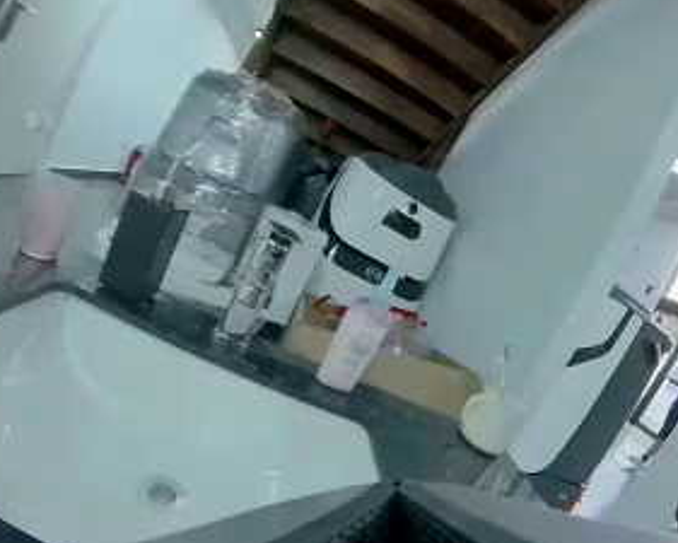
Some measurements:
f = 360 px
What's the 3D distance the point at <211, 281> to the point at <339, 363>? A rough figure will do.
I get 72 centimeters.
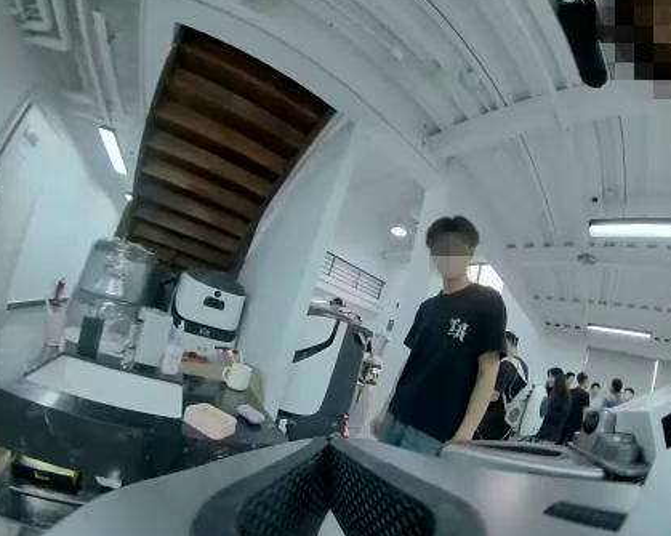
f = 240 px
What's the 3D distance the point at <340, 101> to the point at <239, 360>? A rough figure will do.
I get 196 centimeters.
